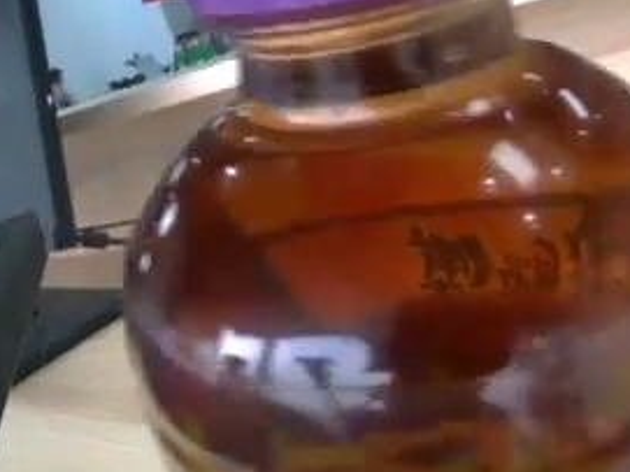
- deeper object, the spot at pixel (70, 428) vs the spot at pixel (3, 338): spot at pixel (70, 428)
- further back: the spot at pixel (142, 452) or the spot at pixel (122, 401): spot at pixel (122, 401)
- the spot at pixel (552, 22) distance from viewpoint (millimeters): 462
